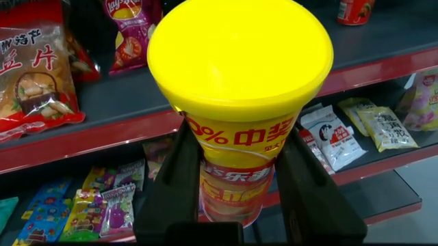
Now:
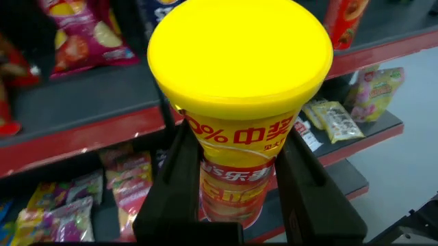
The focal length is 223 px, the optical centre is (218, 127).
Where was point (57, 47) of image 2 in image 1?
[117, 47]
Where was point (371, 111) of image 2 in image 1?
[430, 119]
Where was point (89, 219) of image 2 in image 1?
[131, 204]
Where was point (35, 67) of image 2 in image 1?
[96, 65]
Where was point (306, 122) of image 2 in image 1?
[350, 127]
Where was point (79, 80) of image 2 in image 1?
[132, 77]
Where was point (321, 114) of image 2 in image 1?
[367, 120]
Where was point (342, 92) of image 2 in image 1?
[394, 97]
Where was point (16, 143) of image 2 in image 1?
[81, 129]
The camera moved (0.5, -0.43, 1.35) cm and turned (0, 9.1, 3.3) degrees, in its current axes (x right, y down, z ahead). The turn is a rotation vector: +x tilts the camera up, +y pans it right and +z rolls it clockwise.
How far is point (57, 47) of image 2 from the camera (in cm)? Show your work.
In image 1: (117, 47)
Lens distortion: small
With the camera's turn undone = (117, 47) rotated by (0, -9.1, -3.3) degrees = (66, 47)
Disparity in x = 66 - 57 = 9 px, too small to triangulate
Estimated depth ≈ 41.5 cm
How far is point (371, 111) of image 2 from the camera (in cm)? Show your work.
In image 1: (430, 119)
Lens distortion: small
With the camera's turn undone = (430, 119) rotated by (0, -9.1, -3.3) degrees = (370, 110)
Disparity in x = 370 - 371 = -1 px, too small to triangulate
Estimated depth ≈ 85.1 cm
